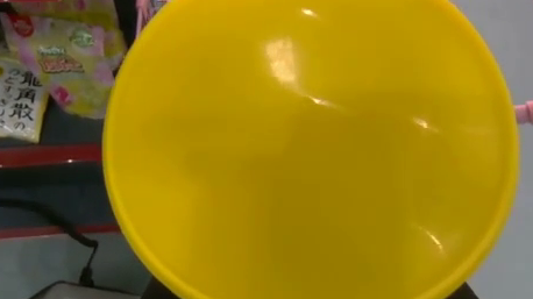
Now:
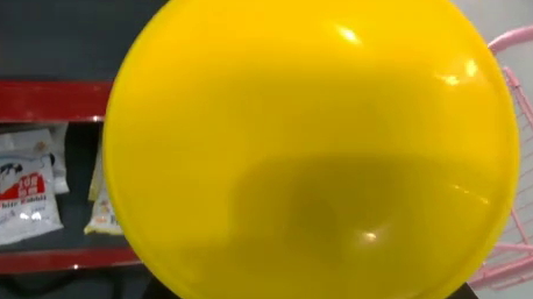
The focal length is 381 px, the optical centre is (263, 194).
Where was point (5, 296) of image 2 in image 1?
out of view
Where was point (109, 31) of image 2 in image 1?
out of view
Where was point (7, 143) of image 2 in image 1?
out of view
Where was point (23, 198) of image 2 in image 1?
out of view
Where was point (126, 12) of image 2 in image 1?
out of view
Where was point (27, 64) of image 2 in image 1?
out of view
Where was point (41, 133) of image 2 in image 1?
out of view
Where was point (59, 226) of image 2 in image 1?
out of view
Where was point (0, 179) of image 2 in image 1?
out of view
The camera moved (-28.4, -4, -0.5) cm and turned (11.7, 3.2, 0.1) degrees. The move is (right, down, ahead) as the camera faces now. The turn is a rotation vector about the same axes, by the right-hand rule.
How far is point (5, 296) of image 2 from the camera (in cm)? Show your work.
Same point in image 1: out of view, so can't triangulate
Depth ≈ 103.5 cm
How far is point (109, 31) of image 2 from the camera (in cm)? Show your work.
Same point in image 1: out of view, so can't triangulate
Depth ≈ 41.5 cm
